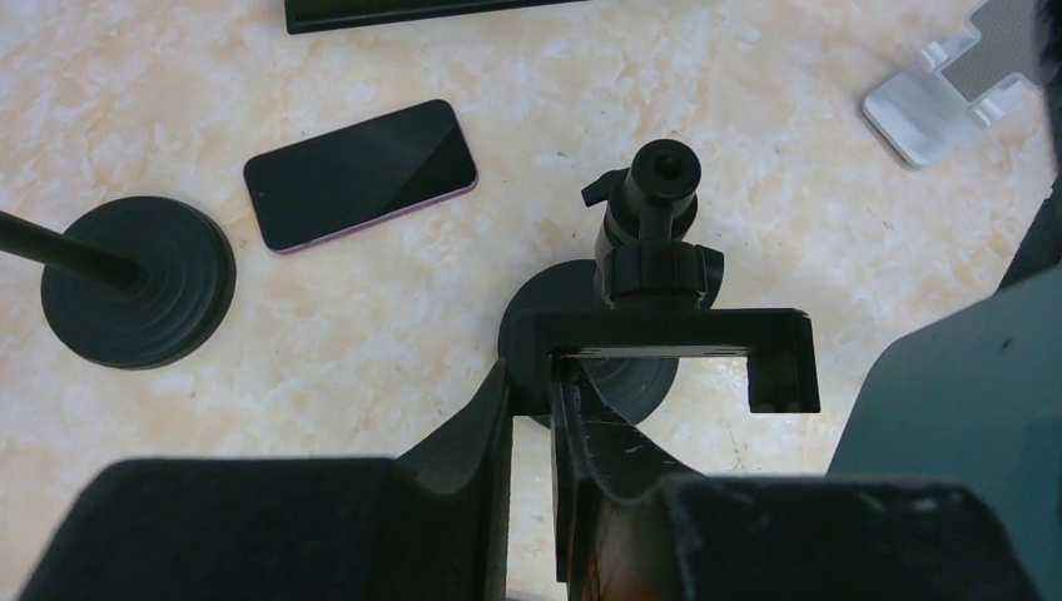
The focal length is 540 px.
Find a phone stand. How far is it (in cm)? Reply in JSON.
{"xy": [138, 282], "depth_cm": 33.1}
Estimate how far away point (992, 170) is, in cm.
39.2
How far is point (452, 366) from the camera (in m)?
0.347
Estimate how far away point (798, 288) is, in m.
0.368
